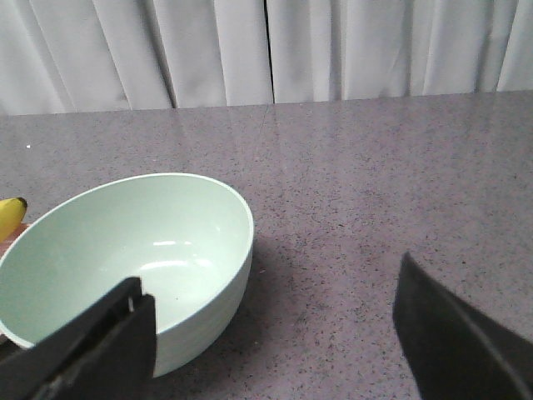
<question>Along the approach axis only, how far from the fingertips to the bowl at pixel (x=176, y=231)?</question>
<answer>11.1 in.</answer>
<question>Along the approach direction, how far must the gripper still advance to reach the banana?</question>
<answer>12.6 in.</answer>
<question>Does the banana lie on the left-hand or right-hand side of the gripper?</question>
<answer>Left.</answer>
<question>Left/right offset of the bowl with respect to the end effector?</question>
<answer>3.7 in to the left.</answer>
